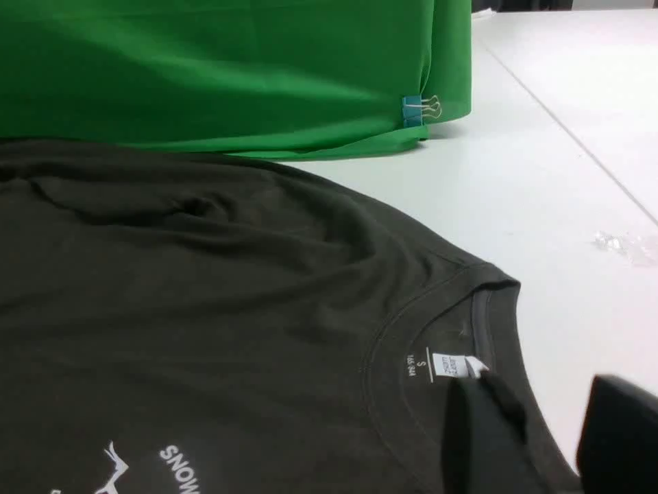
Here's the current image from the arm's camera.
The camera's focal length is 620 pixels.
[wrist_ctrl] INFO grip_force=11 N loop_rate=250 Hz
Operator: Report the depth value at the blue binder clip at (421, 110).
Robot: 69.4 centimeters or so.
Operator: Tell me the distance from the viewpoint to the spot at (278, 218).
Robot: I'd estimate 53.2 centimeters.
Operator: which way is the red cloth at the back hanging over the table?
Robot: The cloth at the back is green, not red, and it hangs down like a backdrop onto the white surface.
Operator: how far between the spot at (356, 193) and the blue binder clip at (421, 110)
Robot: ~16.9 centimeters
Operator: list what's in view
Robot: A dark shirt with white print, a green cloth with a blue binder clip on it, a white tabletop, and dark gripper fingers at the bottom edge.
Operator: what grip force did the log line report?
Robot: 11 N
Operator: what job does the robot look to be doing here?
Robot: It looks like it's handling a garment laid out on the table, maybe to fold or straighten it.
